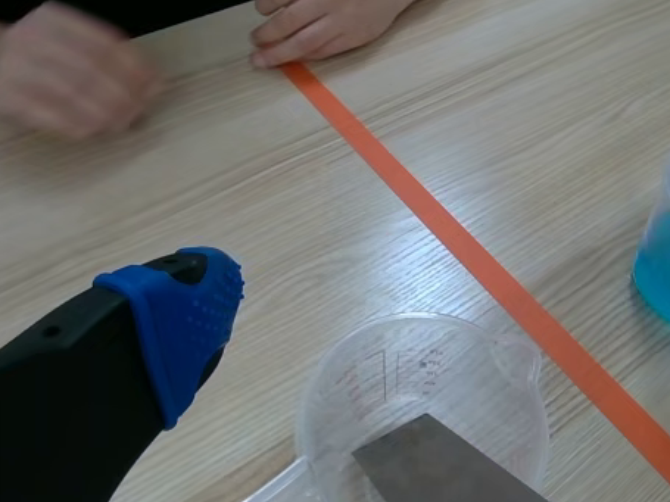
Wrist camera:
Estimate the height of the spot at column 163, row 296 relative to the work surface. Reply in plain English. The spot at column 163, row 296 is 221 millimeters above the work surface.
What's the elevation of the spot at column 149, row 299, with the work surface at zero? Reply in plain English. Measured up from the work surface, the spot at column 149, row 299 is at 223 millimeters.
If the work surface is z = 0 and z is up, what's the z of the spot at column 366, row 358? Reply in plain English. Relative to the work surface, the height of the spot at column 366, row 358 is 70 millimeters.
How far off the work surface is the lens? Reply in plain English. The lens's height over the work surface is 297 millimeters.
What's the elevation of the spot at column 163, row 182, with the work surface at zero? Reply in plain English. Relative to the work surface, the height of the spot at column 163, row 182 is 0 millimeters.
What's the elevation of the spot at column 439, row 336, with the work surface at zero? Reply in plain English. Measured up from the work surface, the spot at column 439, row 336 is at 80 millimeters.
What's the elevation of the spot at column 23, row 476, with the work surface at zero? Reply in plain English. Relative to the work surface, the height of the spot at column 23, row 476 is 227 millimeters.
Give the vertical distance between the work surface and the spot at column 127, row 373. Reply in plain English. Measured up from the work surface, the spot at column 127, row 373 is at 218 millimeters.
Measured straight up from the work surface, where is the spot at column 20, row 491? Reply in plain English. The spot at column 20, row 491 is 226 millimeters above the work surface.
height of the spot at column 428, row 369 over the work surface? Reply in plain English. Measured up from the work surface, the spot at column 428, row 369 is at 53 millimeters.
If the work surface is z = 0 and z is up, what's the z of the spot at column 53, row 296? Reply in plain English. Measured up from the work surface, the spot at column 53, row 296 is at 0 millimeters.
